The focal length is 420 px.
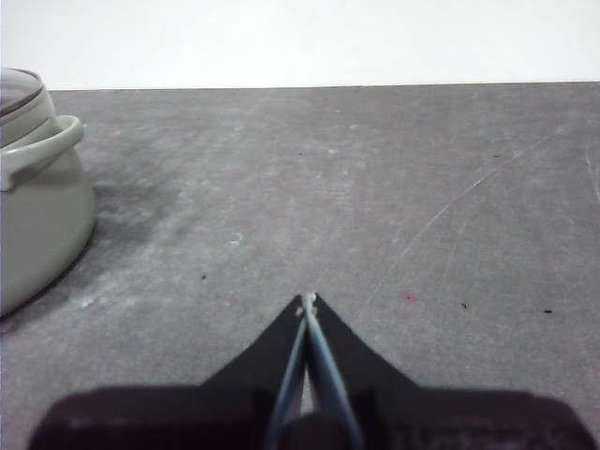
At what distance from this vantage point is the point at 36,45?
809 mm

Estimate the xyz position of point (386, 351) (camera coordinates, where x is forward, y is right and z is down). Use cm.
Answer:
(26.4, 4.9, 8.0)

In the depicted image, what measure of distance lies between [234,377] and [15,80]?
39.4 centimetres

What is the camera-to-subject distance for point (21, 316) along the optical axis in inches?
12.33

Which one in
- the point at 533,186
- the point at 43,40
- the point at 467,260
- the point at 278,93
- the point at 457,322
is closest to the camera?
the point at 457,322

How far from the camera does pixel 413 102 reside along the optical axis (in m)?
0.646

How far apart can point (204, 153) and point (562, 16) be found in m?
0.560

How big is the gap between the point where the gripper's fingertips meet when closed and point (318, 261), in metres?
0.209

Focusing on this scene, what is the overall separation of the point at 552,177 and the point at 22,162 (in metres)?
0.453

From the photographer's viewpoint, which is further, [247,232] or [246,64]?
[246,64]

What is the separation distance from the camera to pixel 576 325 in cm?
27.0

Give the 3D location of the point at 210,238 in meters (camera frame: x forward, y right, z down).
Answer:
(0.381, -0.088, 0.013)

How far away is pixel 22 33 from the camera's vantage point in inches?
31.46

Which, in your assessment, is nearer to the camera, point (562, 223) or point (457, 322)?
point (457, 322)

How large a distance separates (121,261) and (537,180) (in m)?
0.400

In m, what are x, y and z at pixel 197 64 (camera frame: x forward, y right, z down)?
(0.776, -0.201, -0.292)

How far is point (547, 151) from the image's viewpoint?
0.475 m

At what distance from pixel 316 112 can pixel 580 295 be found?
447mm

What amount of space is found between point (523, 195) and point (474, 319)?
0.178 m

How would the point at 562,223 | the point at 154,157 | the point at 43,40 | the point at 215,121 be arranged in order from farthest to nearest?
the point at 43,40, the point at 215,121, the point at 154,157, the point at 562,223

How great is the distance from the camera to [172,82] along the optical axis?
2.637 feet

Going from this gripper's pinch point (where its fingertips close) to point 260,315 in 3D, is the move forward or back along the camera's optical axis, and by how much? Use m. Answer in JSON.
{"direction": "forward", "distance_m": 0.163}

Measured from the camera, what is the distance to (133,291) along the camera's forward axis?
1.077 ft

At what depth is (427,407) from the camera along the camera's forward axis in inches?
2.14

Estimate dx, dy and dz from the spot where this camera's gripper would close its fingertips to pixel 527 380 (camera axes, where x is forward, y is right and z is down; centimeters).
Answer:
(10.7, 12.5, 6.3)

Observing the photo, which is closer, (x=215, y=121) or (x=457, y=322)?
(x=457, y=322)

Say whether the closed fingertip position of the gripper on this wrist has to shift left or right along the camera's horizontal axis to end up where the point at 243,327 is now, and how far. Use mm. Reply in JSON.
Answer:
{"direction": "left", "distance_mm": 44}
